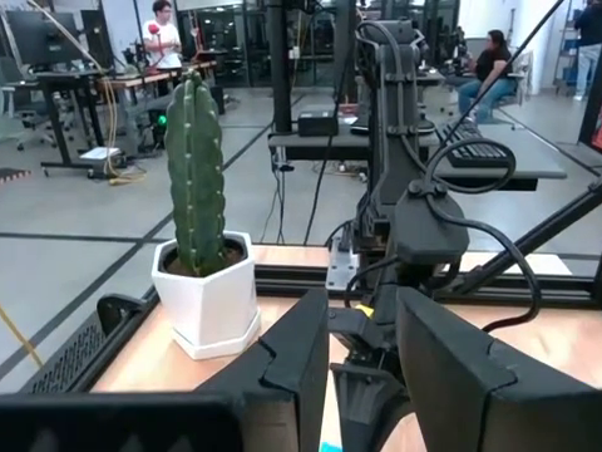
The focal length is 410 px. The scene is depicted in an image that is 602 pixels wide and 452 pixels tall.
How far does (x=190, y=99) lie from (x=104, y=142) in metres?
5.09

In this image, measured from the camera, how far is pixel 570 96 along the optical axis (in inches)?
209.30

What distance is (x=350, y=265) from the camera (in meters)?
0.76

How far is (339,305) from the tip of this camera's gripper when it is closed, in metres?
0.59

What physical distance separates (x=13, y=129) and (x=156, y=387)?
6020 millimetres

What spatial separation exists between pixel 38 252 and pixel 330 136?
8.957ft

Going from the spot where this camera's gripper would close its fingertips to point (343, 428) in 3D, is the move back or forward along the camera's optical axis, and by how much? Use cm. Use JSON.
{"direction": "forward", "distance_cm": 21.8}

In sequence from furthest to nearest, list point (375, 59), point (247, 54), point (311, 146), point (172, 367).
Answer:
point (247, 54) → point (311, 146) → point (172, 367) → point (375, 59)

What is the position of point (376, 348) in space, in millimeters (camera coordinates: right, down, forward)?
(59, 95, 310)

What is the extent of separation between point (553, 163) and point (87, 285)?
100.31 inches

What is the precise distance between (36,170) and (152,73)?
176.0cm

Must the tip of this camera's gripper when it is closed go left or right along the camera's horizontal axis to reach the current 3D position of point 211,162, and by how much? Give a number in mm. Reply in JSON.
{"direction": "left", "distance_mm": 126}

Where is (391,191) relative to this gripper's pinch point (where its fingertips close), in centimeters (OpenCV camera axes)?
(8.3, -5.7, 32.3)

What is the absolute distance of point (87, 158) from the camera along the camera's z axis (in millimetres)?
4589

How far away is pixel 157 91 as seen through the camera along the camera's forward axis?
5.36 meters

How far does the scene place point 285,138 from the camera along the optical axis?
1192 mm

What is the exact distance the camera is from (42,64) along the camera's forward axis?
418.0cm

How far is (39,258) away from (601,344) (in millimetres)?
3259

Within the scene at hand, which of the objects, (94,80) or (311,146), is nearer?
(311,146)

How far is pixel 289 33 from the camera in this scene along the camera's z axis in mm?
1128

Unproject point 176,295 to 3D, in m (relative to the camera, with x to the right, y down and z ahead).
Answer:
(-0.163, 0.092, 0.540)

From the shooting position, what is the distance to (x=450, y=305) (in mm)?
675

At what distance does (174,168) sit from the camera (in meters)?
0.51

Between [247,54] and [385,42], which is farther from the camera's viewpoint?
[247,54]

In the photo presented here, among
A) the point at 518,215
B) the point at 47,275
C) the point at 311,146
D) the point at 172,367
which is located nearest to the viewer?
the point at 172,367

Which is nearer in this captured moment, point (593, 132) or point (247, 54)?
point (593, 132)

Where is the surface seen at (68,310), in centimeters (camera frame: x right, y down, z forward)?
(-130.1, 47.5, 231.3)
